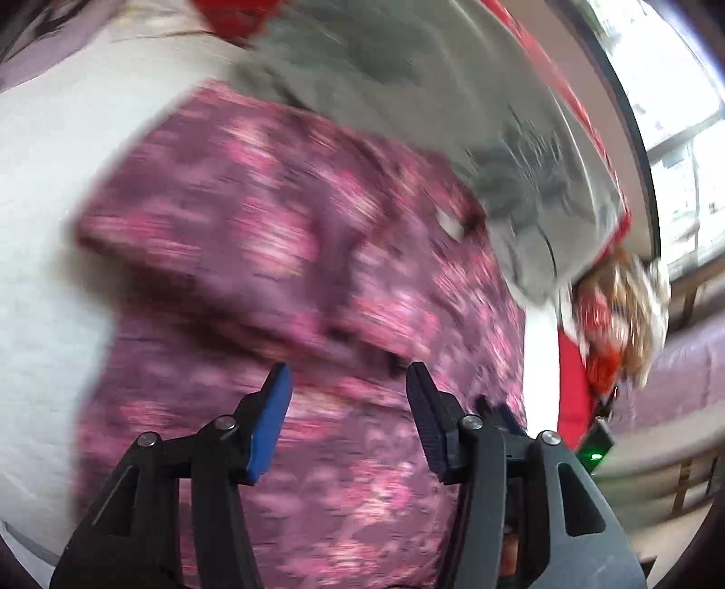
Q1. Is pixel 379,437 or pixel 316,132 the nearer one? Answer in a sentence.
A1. Pixel 379,437 is in front.

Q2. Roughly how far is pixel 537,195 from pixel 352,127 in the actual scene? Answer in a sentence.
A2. They're about 26.0 centimeters apart.

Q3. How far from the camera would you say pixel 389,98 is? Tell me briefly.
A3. About 22.8 centimeters.

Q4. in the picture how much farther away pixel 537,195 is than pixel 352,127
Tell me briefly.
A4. Close to 5.9 centimeters.

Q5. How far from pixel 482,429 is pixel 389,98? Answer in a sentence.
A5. My estimate is 28.7 centimeters.

